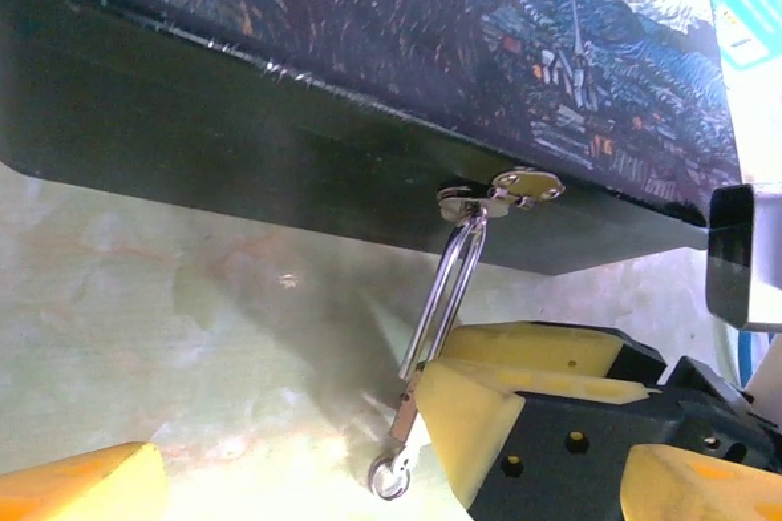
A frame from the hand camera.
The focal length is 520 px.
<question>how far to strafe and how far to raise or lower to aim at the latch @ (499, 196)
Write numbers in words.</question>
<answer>three centimetres right, then two centimetres up</answer>
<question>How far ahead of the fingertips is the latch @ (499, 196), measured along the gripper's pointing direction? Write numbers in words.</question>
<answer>seven centimetres</answer>
